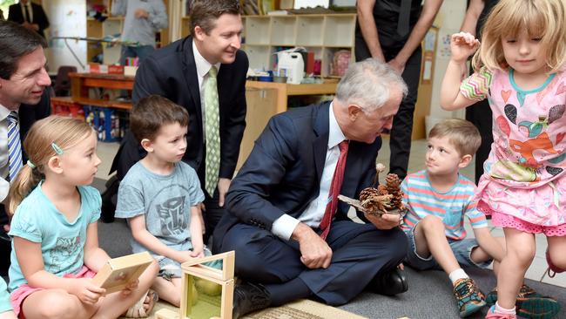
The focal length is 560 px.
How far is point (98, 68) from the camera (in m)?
5.223
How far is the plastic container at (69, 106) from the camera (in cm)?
515.6
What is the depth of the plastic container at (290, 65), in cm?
385.4
